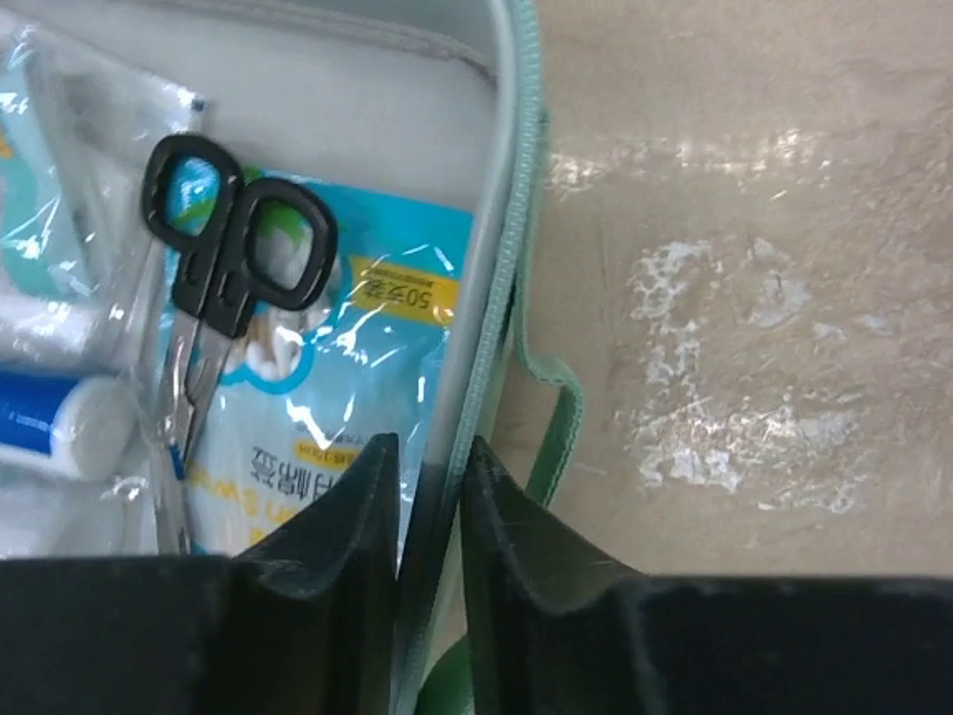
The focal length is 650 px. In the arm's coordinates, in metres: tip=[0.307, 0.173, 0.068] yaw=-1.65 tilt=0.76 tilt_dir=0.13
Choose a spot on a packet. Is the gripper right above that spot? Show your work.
Packet: at (341, 371)
Where the gripper would land: (430, 451)
Error right in the image ≈ -0.028 m
Error up in the image ≈ 0.015 m
Image right, in the arm's axes = (cos(yaw), sin(yaw)) = (cos(-1.65), sin(-1.65)) = (-0.079, -0.997)
Image up, in the arm's axes = (-sin(yaw), cos(yaw)) = (0.997, -0.079)
Move = error right × image right + error up × image up = -0.028 × (-0.079, -0.997) + 0.015 × (0.997, -0.079) = (0.017, 0.027) m
Goal = tip + move = (0.307, 0.173) + (0.017, 0.027) = (0.324, 0.200) m
Length of the move = √(0.017² + 0.027²) = 0.032 m
Lined up (within 0.02 m)? 0.032 ≥ 0.02, so no
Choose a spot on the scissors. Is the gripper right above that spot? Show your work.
Scissors: at (222, 280)
Where the gripper would land: (430, 451)
Error right in the image ≈ -0.060 m
Error up in the image ≈ 0.038 m
Image right, in the arm's axes = (cos(yaw), sin(yaw)) = (cos(-1.65), sin(-1.65)) = (-0.079, -0.997)
Image up, in the arm's axes = (-sin(yaw), cos(yaw)) = (0.997, -0.079)
Move = error right × image right + error up × image up = -0.060 × (-0.079, -0.997) + 0.038 × (0.997, -0.079) = (0.043, 0.057) m
Goal = tip + move = (0.307, 0.173) + (0.043, 0.057) = (0.350, 0.230) m
Length of the move = √(0.043² + 0.057²) = 0.071 m
Lined up (within 0.02 m)? 0.071 ≥ 0.02, so no
